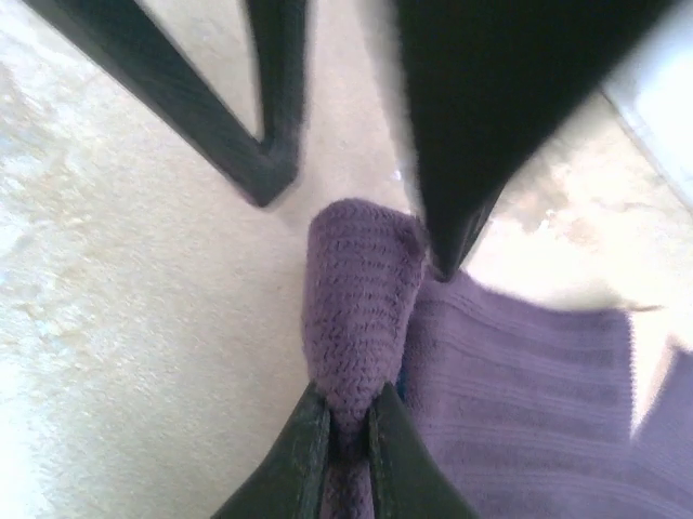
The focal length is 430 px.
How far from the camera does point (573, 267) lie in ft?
0.598

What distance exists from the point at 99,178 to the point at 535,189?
16.8 centimetres

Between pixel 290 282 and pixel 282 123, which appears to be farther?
pixel 290 282

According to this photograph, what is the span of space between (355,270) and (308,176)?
0.065 meters

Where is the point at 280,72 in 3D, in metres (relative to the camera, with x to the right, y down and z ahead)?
(-0.013, -0.039, 0.089)

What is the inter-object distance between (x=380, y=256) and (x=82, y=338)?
0.256ft

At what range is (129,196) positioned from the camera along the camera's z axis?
0.121 meters

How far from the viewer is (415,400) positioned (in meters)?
0.115

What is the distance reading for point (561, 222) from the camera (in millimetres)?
188

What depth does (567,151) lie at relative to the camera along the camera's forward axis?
0.671 ft

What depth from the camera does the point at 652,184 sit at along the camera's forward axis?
0.224m

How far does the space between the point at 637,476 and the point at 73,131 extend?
0.216m

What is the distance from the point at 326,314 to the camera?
0.087 m

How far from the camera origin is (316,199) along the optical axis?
0.144m

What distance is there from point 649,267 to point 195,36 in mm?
221

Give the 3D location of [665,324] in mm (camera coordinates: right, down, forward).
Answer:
(148, 31, 195)

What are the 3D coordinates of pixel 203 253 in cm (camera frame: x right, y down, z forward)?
(-4.1, -0.1, 12.4)

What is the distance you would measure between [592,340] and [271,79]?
148mm

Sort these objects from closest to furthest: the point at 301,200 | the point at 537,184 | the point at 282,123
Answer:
1. the point at 282,123
2. the point at 301,200
3. the point at 537,184

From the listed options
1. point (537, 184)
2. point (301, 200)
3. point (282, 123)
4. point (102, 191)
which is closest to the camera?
point (282, 123)

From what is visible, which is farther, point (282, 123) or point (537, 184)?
point (537, 184)

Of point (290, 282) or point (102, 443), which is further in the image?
point (290, 282)

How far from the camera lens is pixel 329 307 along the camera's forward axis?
3.43 inches
